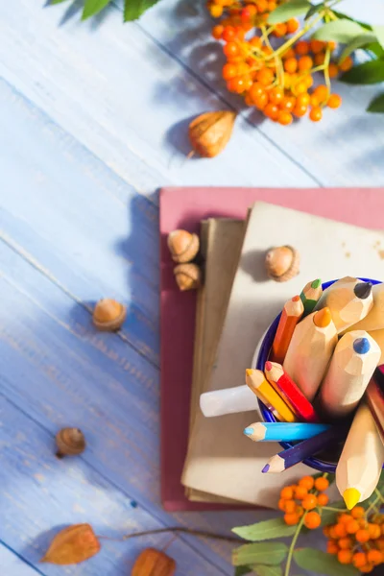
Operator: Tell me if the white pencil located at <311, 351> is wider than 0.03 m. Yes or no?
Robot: No
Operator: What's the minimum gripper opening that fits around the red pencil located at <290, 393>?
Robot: 0.008 m
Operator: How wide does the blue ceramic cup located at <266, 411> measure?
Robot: 0.077 m
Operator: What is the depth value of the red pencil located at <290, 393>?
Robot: 0.438 m
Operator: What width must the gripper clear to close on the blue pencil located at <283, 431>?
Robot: 0.008 m
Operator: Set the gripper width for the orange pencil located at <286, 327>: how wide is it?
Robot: 0.007 m
